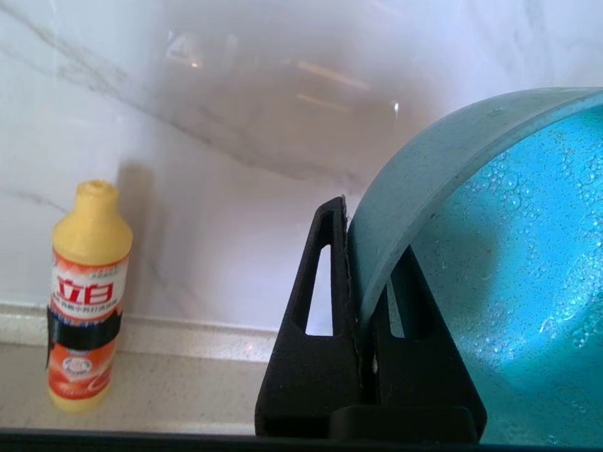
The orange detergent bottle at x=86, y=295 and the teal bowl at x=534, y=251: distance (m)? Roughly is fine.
0.32 m
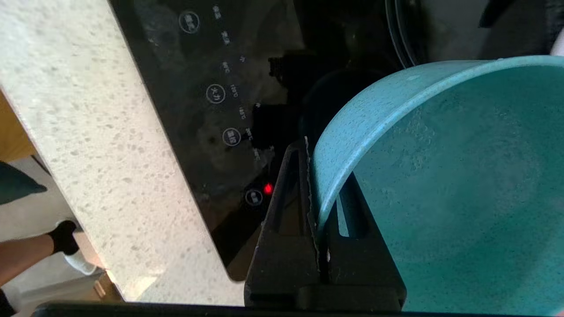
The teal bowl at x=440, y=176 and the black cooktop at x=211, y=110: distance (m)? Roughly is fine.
0.16 m
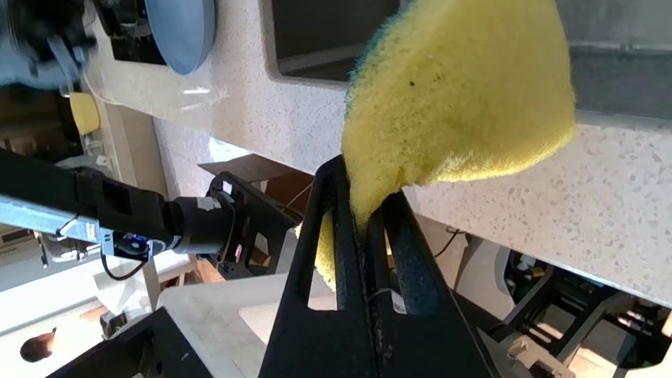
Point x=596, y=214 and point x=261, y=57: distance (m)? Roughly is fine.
0.38 m
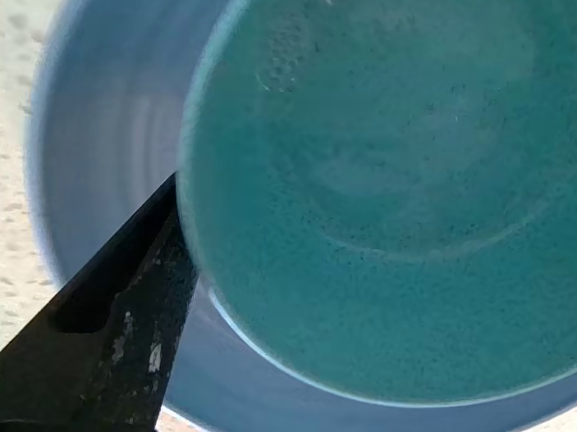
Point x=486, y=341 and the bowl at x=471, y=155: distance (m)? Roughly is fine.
0.05 m
